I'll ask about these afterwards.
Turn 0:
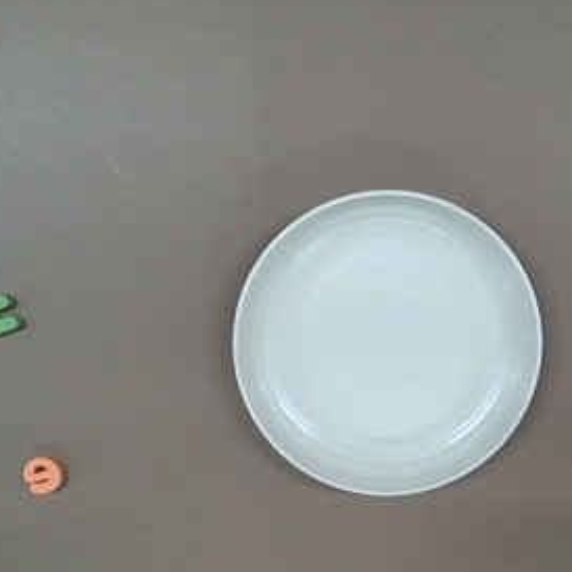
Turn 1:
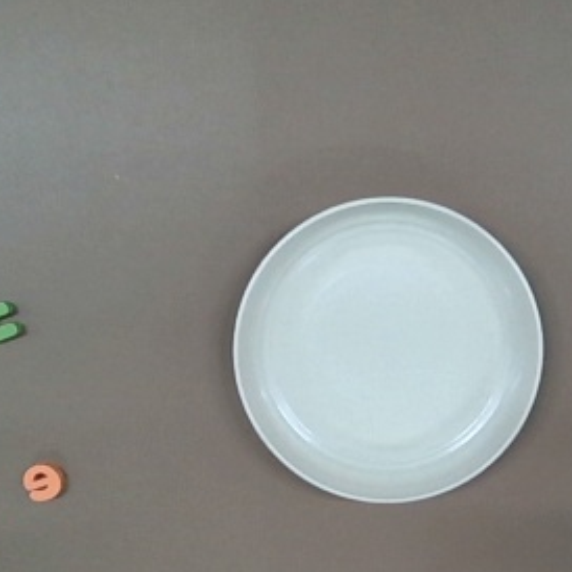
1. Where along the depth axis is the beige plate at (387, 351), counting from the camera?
About 538 millimeters from the camera.
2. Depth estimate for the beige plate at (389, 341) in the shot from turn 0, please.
538 millimeters from the camera.
